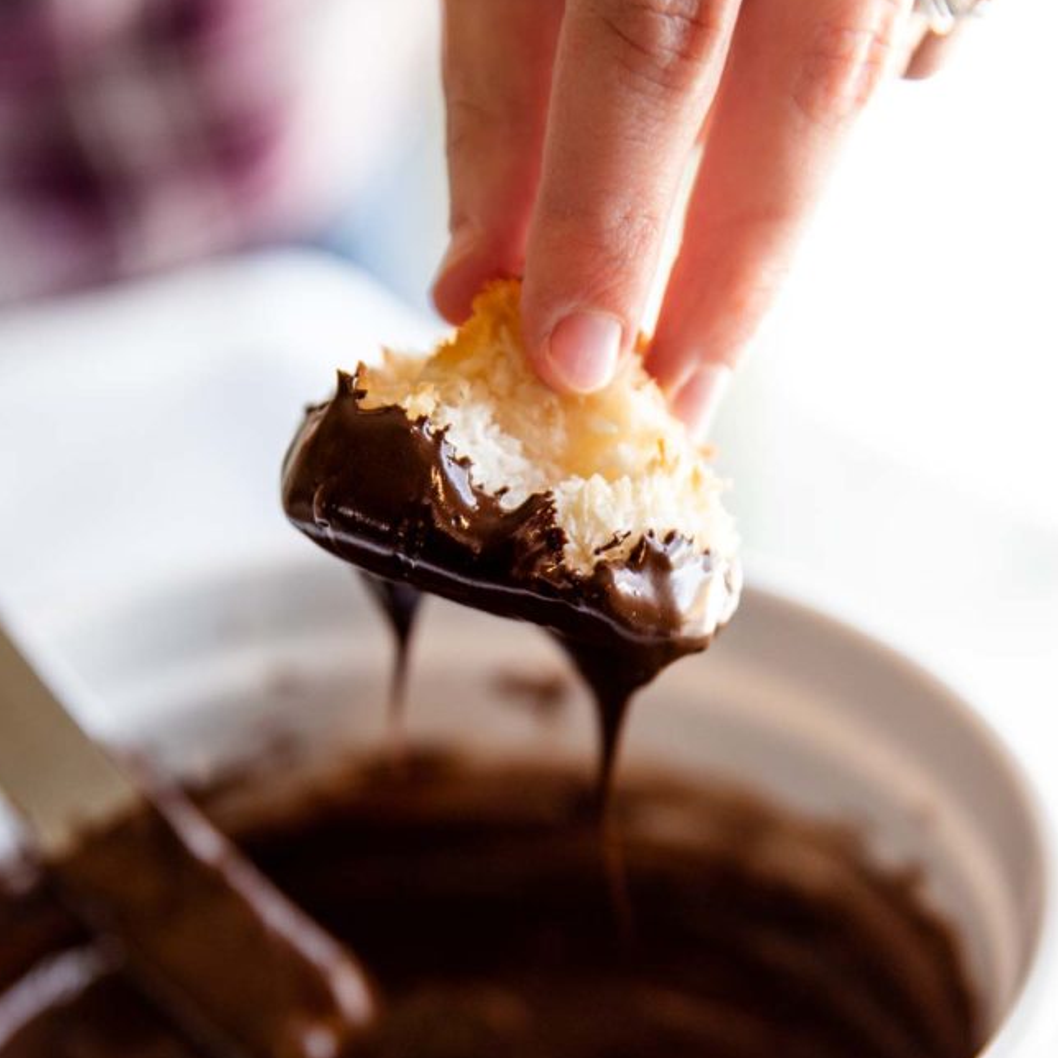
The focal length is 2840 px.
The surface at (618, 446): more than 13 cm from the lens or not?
yes
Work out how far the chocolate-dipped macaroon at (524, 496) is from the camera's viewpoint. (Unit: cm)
About 29.5 cm.
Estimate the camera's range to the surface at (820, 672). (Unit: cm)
I'd say 36.8 cm.
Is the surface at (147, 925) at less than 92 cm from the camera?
yes
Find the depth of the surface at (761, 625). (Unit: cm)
Approximately 37.0 cm.
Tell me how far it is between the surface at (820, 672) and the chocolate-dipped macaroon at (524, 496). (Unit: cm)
Close to 8.4 cm.
